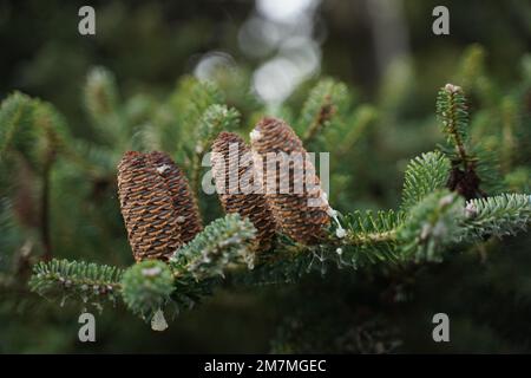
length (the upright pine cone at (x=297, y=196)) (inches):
3.3
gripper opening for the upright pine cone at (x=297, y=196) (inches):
1.3
